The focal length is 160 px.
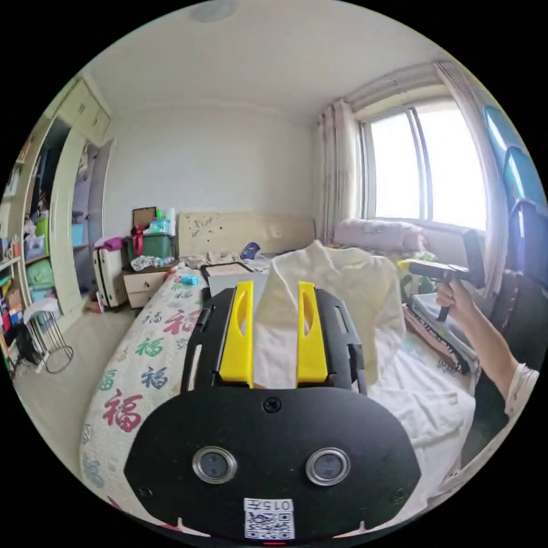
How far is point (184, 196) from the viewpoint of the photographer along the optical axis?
2669 mm

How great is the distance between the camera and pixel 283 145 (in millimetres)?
3117

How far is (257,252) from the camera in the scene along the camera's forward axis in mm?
3383

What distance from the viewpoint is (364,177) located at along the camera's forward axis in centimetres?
269.3

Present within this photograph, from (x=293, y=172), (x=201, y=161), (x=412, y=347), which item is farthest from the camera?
(x=293, y=172)

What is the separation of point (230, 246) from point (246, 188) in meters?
1.339

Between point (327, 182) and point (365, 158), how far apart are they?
3.424ft

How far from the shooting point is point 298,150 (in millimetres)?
3287

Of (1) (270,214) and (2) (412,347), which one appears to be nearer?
(2) (412,347)

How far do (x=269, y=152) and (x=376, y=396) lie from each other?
14.259ft

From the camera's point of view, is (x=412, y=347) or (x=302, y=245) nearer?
(x=412, y=347)

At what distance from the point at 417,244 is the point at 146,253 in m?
3.872

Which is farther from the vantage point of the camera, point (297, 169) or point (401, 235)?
point (297, 169)

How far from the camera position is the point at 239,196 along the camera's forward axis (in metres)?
3.131

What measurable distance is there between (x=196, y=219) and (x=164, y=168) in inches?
53.82

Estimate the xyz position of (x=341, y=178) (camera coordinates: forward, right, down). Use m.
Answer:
(2.733, 1.328, -2.059)

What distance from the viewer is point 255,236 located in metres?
3.421

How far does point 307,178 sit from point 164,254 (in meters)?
3.710

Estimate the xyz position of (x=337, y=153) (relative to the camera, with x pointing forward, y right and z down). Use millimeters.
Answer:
(2636, 1301, -2681)

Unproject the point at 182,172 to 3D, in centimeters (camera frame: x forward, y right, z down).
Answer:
(249.9, -192.3, -220.2)

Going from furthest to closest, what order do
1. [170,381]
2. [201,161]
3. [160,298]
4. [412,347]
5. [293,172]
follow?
[293,172]
[201,161]
[160,298]
[412,347]
[170,381]

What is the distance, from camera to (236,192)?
3.078 meters

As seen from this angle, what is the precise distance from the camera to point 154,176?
2.277m
